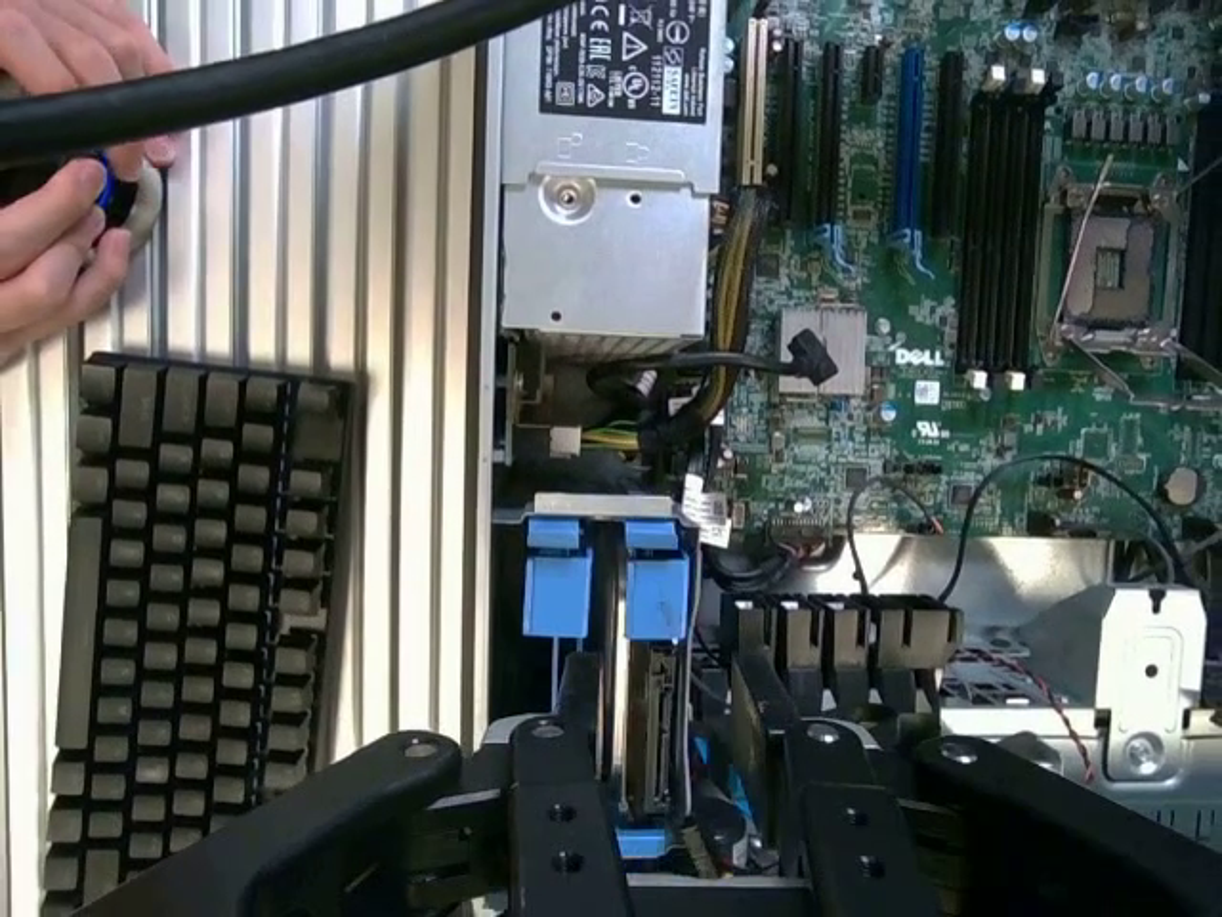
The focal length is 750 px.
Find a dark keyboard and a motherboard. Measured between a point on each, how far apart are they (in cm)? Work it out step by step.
Dark keyboard: at (210, 469), depth ≈ 35.9 cm
Motherboard: at (995, 190), depth ≈ 38.5 cm
Offset in the image plane ≈ 41.7 cm
Depth offset = 38.5 - 35.9 = 2.6 cm
Distance = sqrt(offset in the image plane^2 + depth offset^2) = sqrt(41.7^2 + 2.6^2) = 41.8 cm
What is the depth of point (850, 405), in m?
0.392
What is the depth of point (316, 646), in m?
0.376
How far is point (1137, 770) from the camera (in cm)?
33.1
